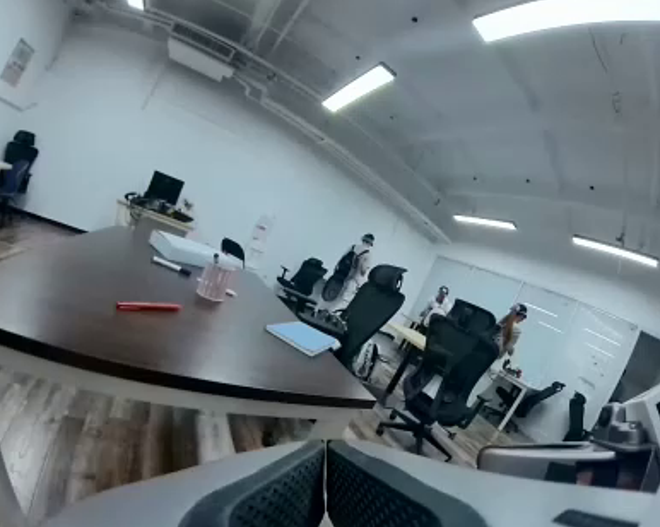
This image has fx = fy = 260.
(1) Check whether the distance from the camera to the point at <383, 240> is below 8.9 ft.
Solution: no
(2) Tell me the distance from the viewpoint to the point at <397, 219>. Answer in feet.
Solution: Its depth is about 18.7 ft.
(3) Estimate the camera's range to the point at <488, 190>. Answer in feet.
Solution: The point at <488, 190> sits about 16.1 ft away.
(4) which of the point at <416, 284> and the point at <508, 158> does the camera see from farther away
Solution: The point at <416, 284>, by depth.
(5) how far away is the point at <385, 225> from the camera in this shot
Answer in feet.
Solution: About 18.3 ft from the camera.
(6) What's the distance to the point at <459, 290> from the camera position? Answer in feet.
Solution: Roughly 18.0 ft.
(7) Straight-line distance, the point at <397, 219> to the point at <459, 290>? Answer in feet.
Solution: Roughly 6.8 ft.
